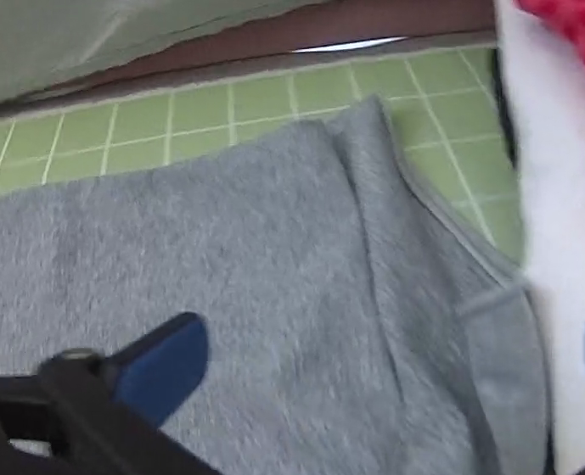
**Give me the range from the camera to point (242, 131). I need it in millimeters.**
353 millimeters

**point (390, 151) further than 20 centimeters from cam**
yep

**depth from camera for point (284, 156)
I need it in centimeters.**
33.3 centimeters

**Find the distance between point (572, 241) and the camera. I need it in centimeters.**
19.1 centimeters

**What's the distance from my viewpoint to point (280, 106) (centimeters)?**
36.5 centimeters

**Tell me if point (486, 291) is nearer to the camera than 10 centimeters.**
nope

